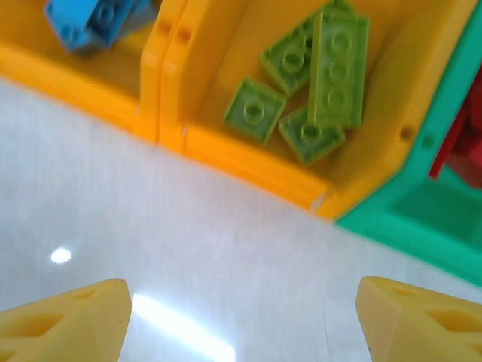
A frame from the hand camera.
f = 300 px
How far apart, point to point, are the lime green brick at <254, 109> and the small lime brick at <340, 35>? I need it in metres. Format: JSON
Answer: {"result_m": 0.065}
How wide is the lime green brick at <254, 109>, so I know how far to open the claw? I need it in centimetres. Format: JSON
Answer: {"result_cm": 3.2}
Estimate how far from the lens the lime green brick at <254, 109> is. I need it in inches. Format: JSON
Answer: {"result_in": 7.5}
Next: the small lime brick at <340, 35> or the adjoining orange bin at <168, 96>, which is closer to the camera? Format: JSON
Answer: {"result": "adjoining orange bin"}
